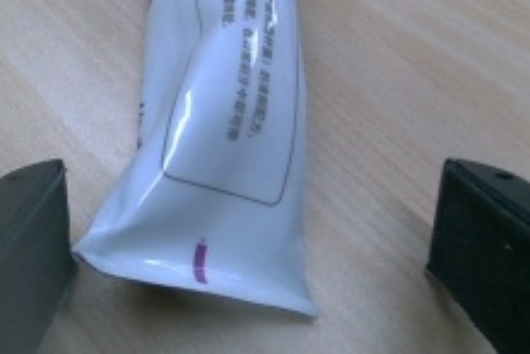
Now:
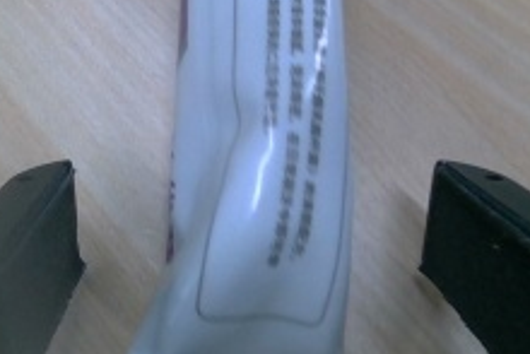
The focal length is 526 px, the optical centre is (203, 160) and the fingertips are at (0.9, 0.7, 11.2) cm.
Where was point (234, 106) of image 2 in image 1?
[197, 18]
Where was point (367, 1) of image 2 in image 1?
out of view
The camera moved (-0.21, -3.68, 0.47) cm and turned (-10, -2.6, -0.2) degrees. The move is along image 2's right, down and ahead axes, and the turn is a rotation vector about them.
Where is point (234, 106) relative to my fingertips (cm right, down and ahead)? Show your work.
In image 1: (197, 18)
Lens distortion: small
With the camera's turn undone = (197, 18) rotated by (10, 2.6, 0.2) degrees = (222, -87)
Shift in y = -87 - 106 = -193 px
Pixels from centre = -87 - 160 = -247 px
Depth = (focal length · move down - pixels from centre · move ahead) / shift = (526 · (-3.68) - (-247) · 0.47) / (-193) = (-1935.68 - (-116.09)) / (-193) = -1819.59 / (-193) = 9.4 cm
Right of the camera = (x - centre x) · depth / focal length = (234 - 203) · 9.4 / 526 = 0.6 cm
Down from the camera = (y - centre y) · depth / focal length = (106 - 160) · 9.4 / 526 = -1.0 cm
Offset = (right, down, depth) - fingertips = (0.6, -1.0, 9.4) - (0.9, 0.7, 11.2) = (-0.3, -1.7, -1.8) cm
Between the fingers? no
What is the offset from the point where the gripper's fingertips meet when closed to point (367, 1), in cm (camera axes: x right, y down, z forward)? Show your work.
In image 1: out of view, so can't triangulate
Depth by eye ≈ 12.8 cm
Right of the camera = (x - centre x) · depth / focal length = (367 - 203) · 12.8 / 526 = 4.0 cm
Down from the camera = (y - centre y) · depth / focal length = (1 - 160) · 12.8 / 526 = -3.9 cm
Offset = (right, down, depth) - fingertips = (4.0, -3.9, 12.8) - (0.9, 0.7, 11.2) = (3.1, -4.6, 1.6) cm
Between the fingers? no
